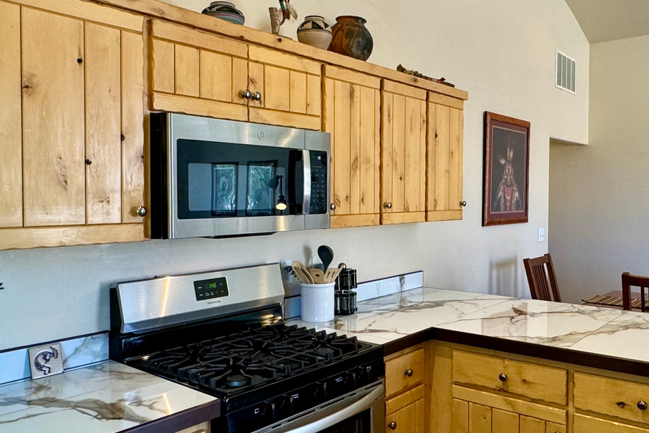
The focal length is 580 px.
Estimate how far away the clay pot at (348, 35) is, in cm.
268.2
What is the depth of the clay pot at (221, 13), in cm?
211.5
